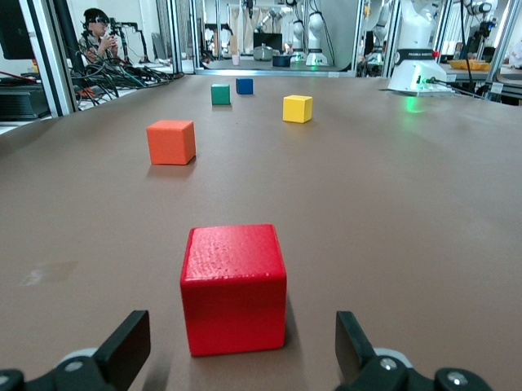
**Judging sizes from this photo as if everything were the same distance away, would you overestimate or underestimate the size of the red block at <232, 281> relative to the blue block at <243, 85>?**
Overestimate.

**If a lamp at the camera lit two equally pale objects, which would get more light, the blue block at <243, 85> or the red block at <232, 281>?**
The red block.

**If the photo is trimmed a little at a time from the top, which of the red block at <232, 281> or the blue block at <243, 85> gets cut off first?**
The blue block.

